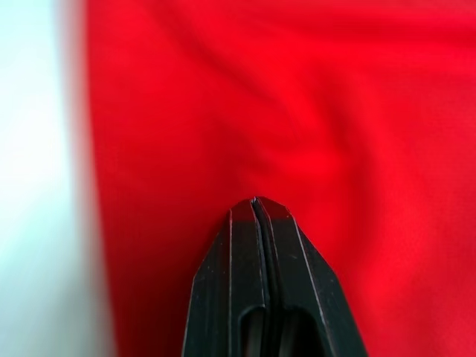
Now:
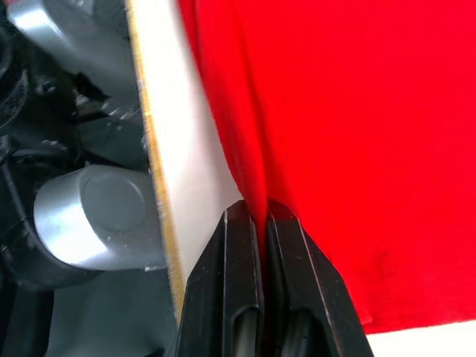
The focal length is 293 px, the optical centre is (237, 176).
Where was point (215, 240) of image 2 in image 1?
on the gripper
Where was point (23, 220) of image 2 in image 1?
out of view
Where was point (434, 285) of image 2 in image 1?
out of view
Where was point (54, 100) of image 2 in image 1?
out of view
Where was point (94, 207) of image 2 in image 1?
out of view
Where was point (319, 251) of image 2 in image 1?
on the gripper
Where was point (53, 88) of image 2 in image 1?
out of view
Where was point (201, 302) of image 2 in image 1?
on the gripper
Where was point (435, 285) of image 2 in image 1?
out of view
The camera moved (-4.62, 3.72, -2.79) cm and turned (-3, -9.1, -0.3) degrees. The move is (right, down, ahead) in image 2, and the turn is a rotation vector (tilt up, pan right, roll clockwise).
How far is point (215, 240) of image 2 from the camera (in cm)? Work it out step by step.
In image 1: it moves with the camera, so can't triangulate
Depth by eye ≈ 7.2 cm
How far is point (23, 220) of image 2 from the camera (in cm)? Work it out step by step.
In image 1: out of view, so can't triangulate
Depth by eye ≈ 22.0 cm
